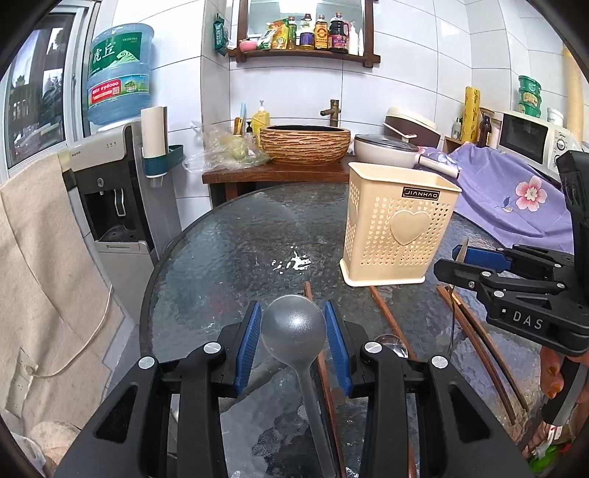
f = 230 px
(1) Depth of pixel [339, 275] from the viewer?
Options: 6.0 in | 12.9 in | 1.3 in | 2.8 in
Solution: 12.9 in
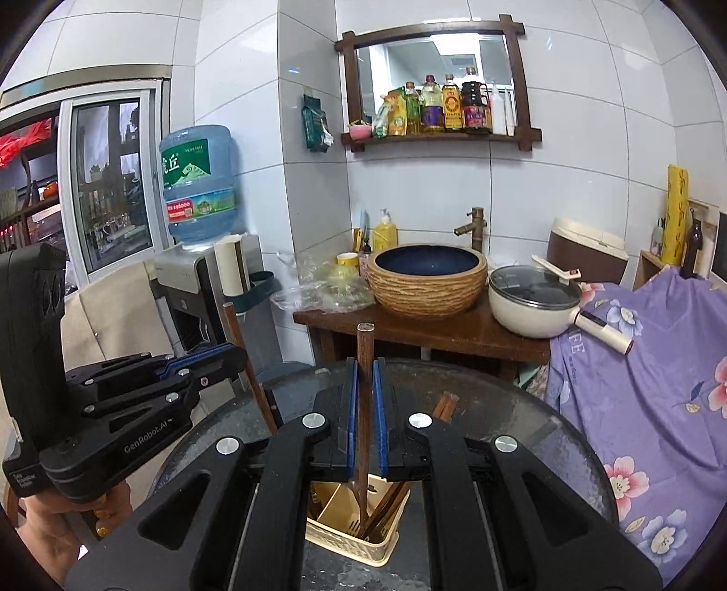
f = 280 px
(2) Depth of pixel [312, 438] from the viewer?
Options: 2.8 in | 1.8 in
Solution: 2.8 in
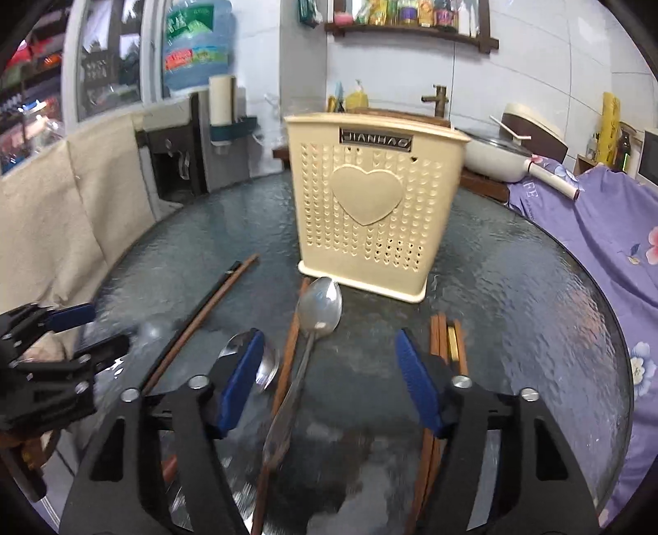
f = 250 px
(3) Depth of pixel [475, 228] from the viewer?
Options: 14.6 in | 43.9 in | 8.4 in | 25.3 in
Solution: 14.6 in
